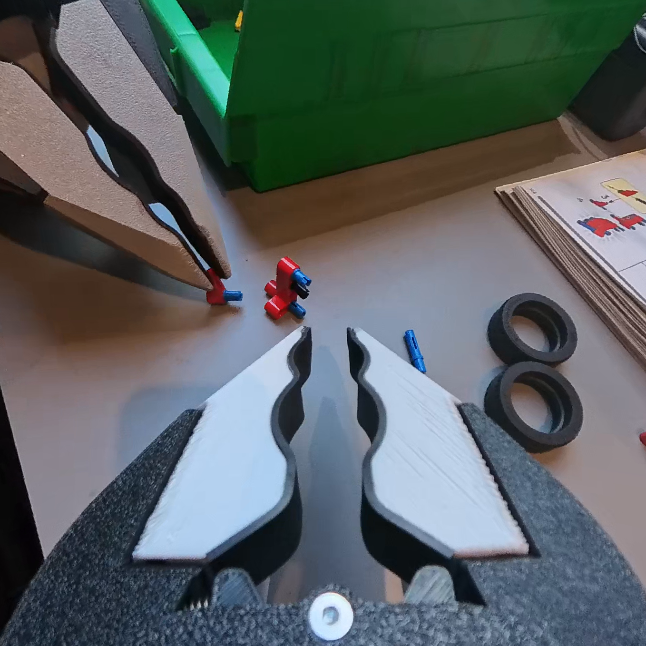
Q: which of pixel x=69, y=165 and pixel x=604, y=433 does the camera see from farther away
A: Looks like pixel x=604, y=433.
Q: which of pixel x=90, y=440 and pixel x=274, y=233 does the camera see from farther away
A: Looks like pixel x=274, y=233.
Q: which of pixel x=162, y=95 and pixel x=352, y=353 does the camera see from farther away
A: Looks like pixel x=162, y=95.
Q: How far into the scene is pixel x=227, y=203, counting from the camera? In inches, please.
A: Depth: 9.1 inches.
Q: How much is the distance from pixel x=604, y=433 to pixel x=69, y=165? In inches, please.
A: Estimated: 10.0 inches.
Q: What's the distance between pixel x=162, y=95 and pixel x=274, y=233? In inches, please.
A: Estimated: 3.2 inches.
